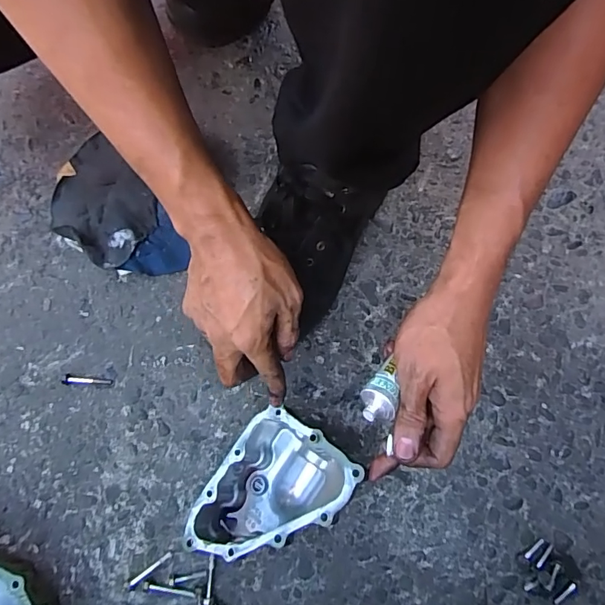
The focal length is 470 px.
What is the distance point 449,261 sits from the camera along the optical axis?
340 millimetres

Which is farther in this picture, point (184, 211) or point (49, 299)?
point (49, 299)

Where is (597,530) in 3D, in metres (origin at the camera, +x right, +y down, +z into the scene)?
(0.284, 0.220, 0.452)

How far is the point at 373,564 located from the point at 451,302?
283mm

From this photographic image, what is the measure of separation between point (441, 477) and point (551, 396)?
0.141 meters

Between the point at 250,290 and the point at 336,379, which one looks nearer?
the point at 250,290

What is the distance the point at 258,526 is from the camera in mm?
443

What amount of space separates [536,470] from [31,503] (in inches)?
19.86

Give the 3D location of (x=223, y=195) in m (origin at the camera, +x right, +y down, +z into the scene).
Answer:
(-0.055, -0.075, 0.330)

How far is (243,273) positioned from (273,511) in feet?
0.801

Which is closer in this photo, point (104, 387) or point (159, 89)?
point (159, 89)

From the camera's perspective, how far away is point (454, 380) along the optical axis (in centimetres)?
32.2

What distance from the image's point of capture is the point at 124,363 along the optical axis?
1.632 feet

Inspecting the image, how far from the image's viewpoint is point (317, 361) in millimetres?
494

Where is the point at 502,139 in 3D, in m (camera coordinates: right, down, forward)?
(0.132, -0.107, 0.308)

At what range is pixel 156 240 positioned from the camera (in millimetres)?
513

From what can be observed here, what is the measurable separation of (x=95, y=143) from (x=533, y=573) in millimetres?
642

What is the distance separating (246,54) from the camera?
1.875 ft

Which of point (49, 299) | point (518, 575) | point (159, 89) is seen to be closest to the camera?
point (159, 89)

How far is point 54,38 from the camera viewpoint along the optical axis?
0.897ft

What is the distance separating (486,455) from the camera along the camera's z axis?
47.0cm

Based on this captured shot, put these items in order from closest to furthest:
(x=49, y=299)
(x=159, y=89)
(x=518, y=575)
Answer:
(x=159, y=89) < (x=518, y=575) < (x=49, y=299)

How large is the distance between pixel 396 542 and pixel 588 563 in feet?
0.595
